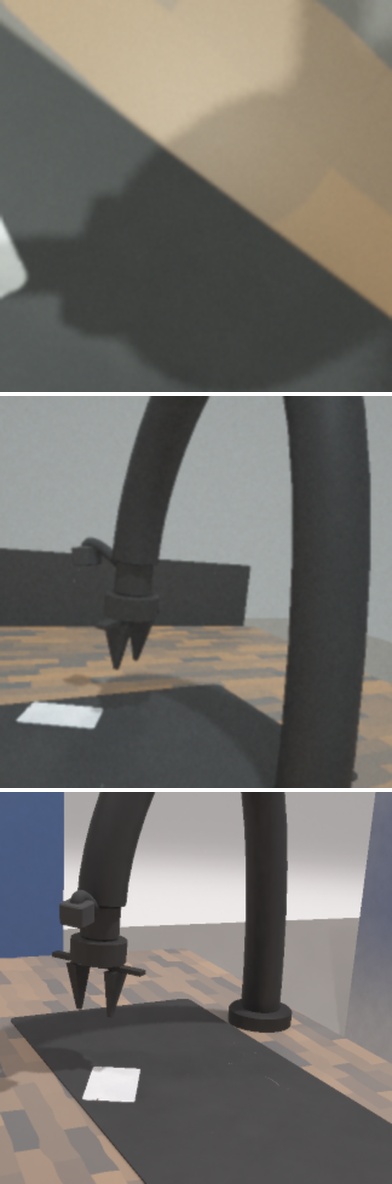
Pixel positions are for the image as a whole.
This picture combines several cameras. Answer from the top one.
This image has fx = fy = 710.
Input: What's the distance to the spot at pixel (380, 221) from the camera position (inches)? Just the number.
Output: 7.6
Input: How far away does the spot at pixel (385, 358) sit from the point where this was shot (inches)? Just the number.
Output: 7.6
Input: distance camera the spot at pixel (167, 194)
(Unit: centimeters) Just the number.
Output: 17.6
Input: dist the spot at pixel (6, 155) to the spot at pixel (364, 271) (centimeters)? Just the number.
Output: 9.6
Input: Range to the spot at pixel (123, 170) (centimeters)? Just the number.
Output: 17.3
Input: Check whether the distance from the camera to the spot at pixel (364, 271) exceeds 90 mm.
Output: Yes.
